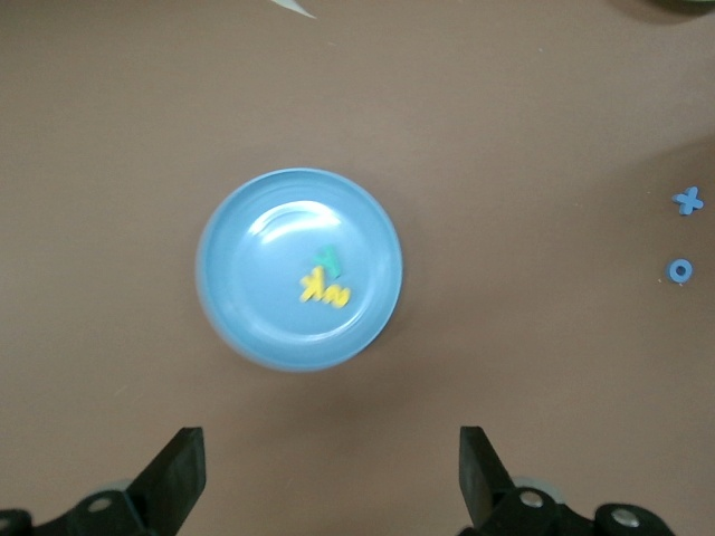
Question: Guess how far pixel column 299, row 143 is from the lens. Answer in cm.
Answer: 43.8 centimetres.

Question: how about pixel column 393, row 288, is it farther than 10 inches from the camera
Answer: Yes.

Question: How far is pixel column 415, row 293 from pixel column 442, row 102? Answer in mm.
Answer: 198 millimetres.

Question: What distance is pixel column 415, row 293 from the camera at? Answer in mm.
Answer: 456 millimetres.

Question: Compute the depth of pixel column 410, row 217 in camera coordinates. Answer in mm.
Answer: 449 millimetres.

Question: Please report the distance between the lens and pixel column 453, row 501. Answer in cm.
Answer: 47.6 centimetres.

